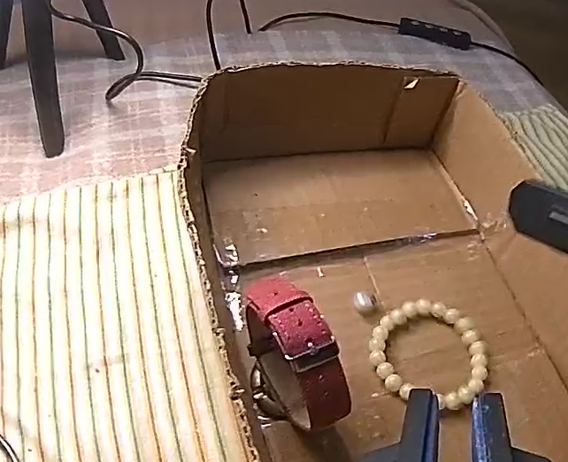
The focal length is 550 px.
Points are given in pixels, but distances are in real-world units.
Query: The point at (29, 89) from the point at (34, 84), distance? Tell me briefly.
Result: 2.3 inches
Query: Could you estimate how far the point at (29, 89) is from the camera? Tell me briefly.
Result: Somewhere near 14.6 inches.
Query: the depth at the point at (89, 201)? Tell me briefly.
Result: Close to 11.8 inches.
Query: What's the length of the vector from the point at (105, 99) to the point at (163, 197)? Tell me briefly.
Result: ~4.4 inches
Query: Estimate the camera's range to the point at (34, 84). Tell me briefly.
Result: Roughly 12.7 inches from the viewpoint.
Query: Length of the straight line joining the point at (89, 201) and the point at (497, 197)? Tell me briefly.
Result: That's roughly 9.3 inches.
Query: So is the point at (497, 197) further from the camera than 5 inches, would you say?
Result: yes
